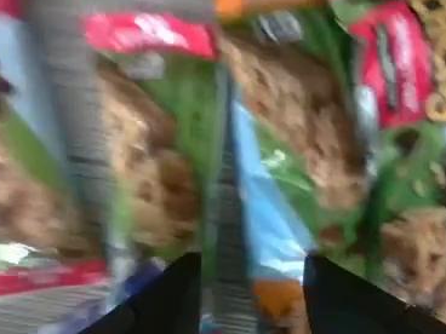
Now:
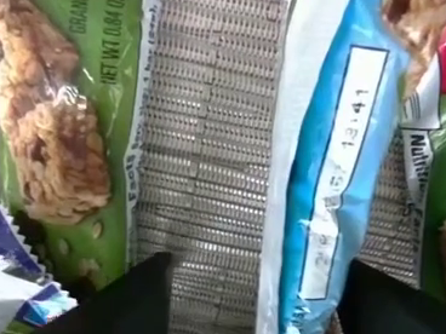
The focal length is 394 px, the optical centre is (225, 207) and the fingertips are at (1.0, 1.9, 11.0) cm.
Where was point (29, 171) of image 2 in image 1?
[139, 208]
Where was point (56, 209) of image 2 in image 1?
[160, 235]
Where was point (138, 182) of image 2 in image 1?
[219, 209]
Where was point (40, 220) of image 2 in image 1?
[148, 244]
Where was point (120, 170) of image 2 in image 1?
[207, 202]
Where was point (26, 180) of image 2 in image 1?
[136, 215]
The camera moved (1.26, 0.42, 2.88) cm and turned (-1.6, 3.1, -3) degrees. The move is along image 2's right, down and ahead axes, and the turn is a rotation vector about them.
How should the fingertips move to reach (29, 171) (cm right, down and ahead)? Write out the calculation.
Same point in image 1: (139, 208)
Lens distortion: small
Without the rotation = (139, 208) rotated by (1.6, -3.1, 3) degrees = (117, 192)
Parallax in x = 117 - 29 = 88 px
Pixels from centre = 117 - 225 = -108 px
Depth = (focal length * move right - pixels from centre * move ahead) / parallax = (394 * 1.26 - (-108) * 2.88) / 88 = (496.44 - (-311.04)) / 88 = 807.48 / 88 = 9.2 cm
Right of the camera = (x - centre x) * depth / focal length = (29 - 225) * 9.2 / 394 = -4.6 cm
Down from the camera = (y - centre y) * depth / focal length = (171 - 207) * 9.2 / 394 = -0.8 cm
Offset = (right, down, depth) - fingertips = (-4.6, -0.8, 9.2) - (1.0, 1.9, 11.0) = (-5.6, -2.7, -1.8) cm
Between the fingers? no
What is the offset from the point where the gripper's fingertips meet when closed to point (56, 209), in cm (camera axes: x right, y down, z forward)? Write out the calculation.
Same point in image 1: (160, 235)
Lens distortion: small
Without the rotation = (160, 235) rotated by (1.6, -3.1, 3) degrees = (137, 220)
Parallax in x = 137 - 56 = 81 px
Pixels from centre = 137 - 225 = -88 px
Depth = (focal length * move right - pixels from centre * move ahead) / parallax = (394 * 1.26 - (-88) * 2.88) / 81 = (496.44 - (-253.44)) / 81 = 749.88 / 81 = 9.3 cm
Right of the camera = (x - centre x) * depth / focal length = (56 - 225) * 9.3 / 394 = -4.0 cm
Down from the camera = (y - centre y) * depth / focal length = (209 - 207) * 9.3 / 394 = 0.0 cm
Offset = (right, down, depth) - fingertips = (-4.0, 0.0, 9.3) - (1.0, 1.9, 11.0) = (-5.0, -1.9, -1.7) cm
Between the fingers? no
